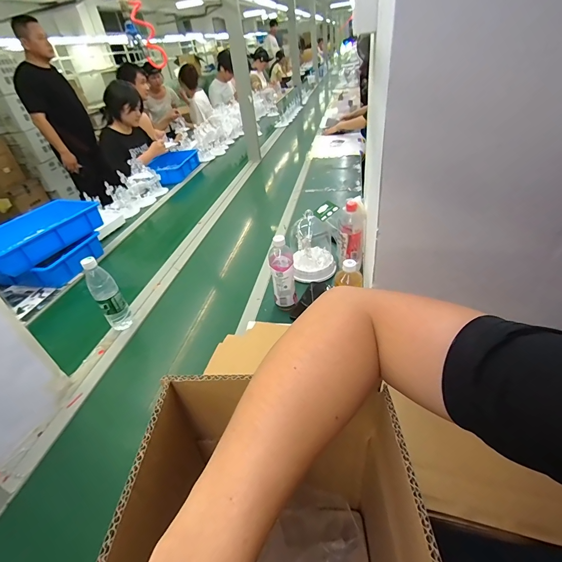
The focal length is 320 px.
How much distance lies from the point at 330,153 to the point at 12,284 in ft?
6.129

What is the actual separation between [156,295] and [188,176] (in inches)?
49.25

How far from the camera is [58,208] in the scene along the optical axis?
137.6cm

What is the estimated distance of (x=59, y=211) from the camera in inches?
54.28

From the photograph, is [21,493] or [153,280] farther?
[153,280]

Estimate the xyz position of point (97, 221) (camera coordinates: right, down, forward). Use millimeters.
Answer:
(-758, -245, 1317)

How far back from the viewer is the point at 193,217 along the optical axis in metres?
2.217

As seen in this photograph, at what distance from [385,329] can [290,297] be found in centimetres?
64.1

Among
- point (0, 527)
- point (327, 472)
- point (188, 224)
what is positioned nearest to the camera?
point (327, 472)

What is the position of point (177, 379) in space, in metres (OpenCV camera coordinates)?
(-0.097, 0.093, 0.301)

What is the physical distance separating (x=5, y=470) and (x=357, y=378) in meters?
0.776

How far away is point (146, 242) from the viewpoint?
5.885 feet

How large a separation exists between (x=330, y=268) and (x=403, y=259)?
387mm

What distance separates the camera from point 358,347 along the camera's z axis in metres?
0.245

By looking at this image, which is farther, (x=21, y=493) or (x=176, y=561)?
(x=21, y=493)

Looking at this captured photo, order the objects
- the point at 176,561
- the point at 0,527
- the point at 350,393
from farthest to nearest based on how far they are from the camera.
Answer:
1. the point at 0,527
2. the point at 350,393
3. the point at 176,561

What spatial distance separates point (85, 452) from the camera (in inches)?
29.07

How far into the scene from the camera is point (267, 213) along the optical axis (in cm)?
194.9

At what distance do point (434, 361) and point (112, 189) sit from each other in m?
1.940

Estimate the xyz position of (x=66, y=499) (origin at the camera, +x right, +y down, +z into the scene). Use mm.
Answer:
(-451, 460, 671)

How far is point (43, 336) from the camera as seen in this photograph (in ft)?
3.294

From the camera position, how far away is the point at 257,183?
1.944 metres

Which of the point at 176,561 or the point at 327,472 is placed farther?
the point at 327,472
